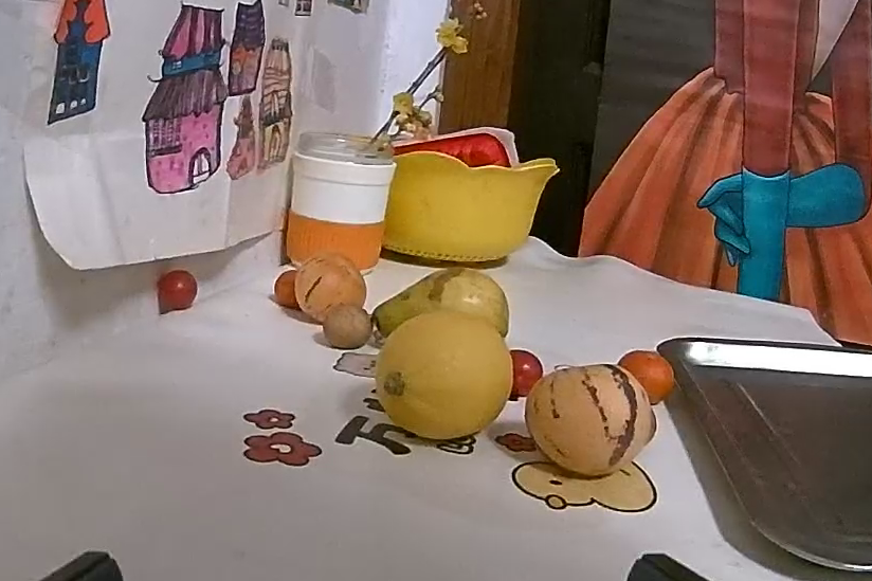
Advising a photographer using on-camera flash on two matching objects: which risks being overexposed, the yellow lemon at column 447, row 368 or the cherry tomato at column 176, row 292?
the yellow lemon

Sorting the cherry tomato at column 176, row 292 and the yellow lemon by pixel x in ascending order, which comes first, the cherry tomato at column 176, row 292 or the yellow lemon?
the cherry tomato

Which of the two gets the smaller horizontal pixel coordinate, the cherry tomato at column 176, row 292 or the yellow lemon?
the cherry tomato

Suppose a lens blur is added that grows stronger with distance from the camera. Which of the cherry tomato at column 176, row 292 or the yellow lemon would be more blurred?
the cherry tomato

